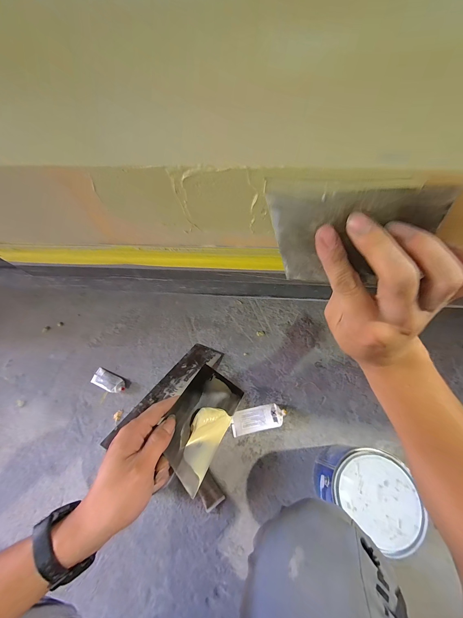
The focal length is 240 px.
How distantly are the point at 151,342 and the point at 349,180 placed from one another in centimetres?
67.8

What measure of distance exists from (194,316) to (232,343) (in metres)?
0.15

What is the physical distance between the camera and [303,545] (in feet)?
0.74

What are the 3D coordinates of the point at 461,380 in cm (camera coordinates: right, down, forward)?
(60.5, 18.8, 63.6)

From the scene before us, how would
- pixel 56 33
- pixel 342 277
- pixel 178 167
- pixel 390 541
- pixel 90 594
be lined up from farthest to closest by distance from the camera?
pixel 90 594 → pixel 390 541 → pixel 56 33 → pixel 342 277 → pixel 178 167

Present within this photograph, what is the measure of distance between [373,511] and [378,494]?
2.7 centimetres

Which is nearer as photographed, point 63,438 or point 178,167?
point 178,167

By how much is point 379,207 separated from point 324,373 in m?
0.56

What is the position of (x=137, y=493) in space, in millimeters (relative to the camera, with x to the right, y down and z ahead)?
(-87, 171, 225)

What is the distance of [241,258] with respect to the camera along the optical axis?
247 mm

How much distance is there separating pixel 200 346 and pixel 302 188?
59.6 centimetres

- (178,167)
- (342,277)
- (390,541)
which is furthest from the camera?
(390,541)

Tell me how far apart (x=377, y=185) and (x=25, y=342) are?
91.7 centimetres

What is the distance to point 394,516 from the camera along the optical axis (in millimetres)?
398

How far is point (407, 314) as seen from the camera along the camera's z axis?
16.9 centimetres

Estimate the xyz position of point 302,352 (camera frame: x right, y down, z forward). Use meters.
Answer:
(0.197, 0.122, 0.672)

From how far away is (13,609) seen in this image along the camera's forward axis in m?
0.20

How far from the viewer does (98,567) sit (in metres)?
0.50

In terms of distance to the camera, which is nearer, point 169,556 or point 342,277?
point 342,277

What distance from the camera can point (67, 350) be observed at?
0.70 m

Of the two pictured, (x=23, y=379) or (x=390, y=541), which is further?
(x=23, y=379)

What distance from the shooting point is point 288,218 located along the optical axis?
0.557ft

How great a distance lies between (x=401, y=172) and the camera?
0.14 meters
